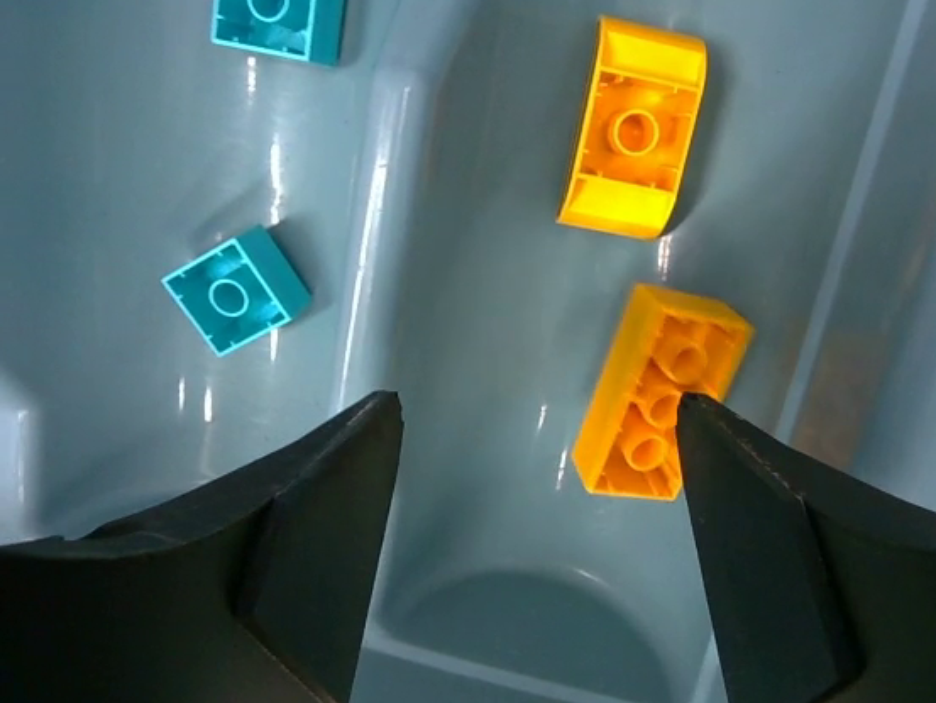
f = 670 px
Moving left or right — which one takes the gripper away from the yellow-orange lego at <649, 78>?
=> left
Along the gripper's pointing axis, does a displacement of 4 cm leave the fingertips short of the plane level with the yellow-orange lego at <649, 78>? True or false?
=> True
